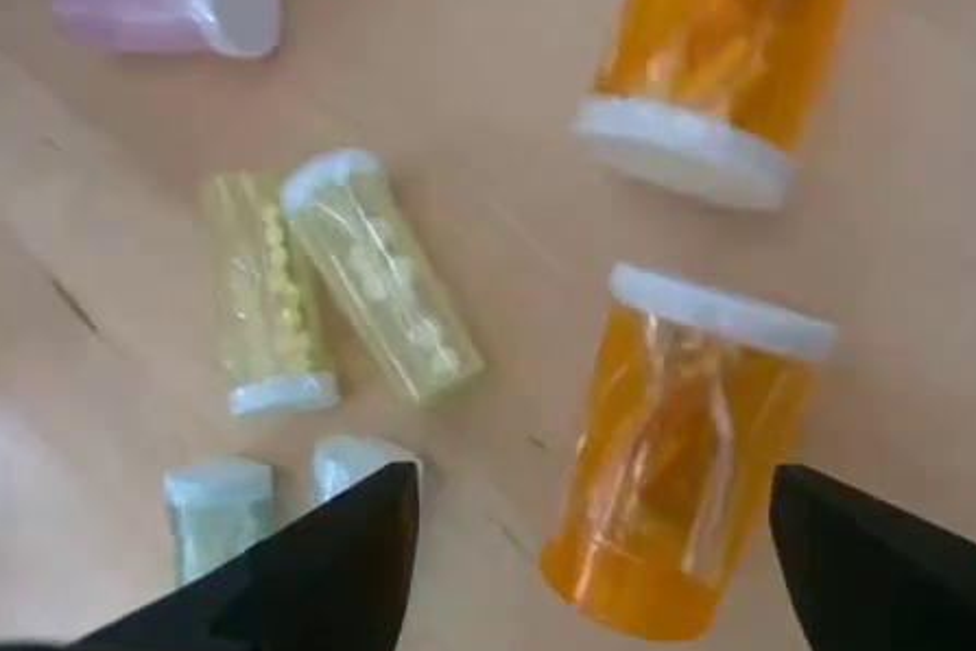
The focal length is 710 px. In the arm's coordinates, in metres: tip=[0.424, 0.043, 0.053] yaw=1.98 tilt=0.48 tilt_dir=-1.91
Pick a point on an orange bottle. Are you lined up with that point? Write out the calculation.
Orange bottle: pixel (684, 448)
Going straight down, the gripper lands at: (644, 466)
Error right in the image ≈ 0.007 m
Error up in the image ≈ 0.004 m
Image right, in the arm's axes = (cos(yaw), sin(yaw)) = (cos(1.98), sin(1.98)) = (-0.398, 0.917)
Image up, in the arm's axes = (-sin(yaw), cos(yaw)) = (-0.917, -0.398)
Move = error right × image right + error up × image up = 0.007 × (-0.398, 0.917) + 0.004 × (-0.917, -0.398) = (-0.006, 0.005) m
Target = tip + move = (0.424, 0.043) + (-0.006, 0.005) = (0.418, 0.048) m
Distance to move = √((-0.006)² + 0.005²) = 0.008 m
Lined up (within 0.02 m)? 0.008 < 0.02, so yes
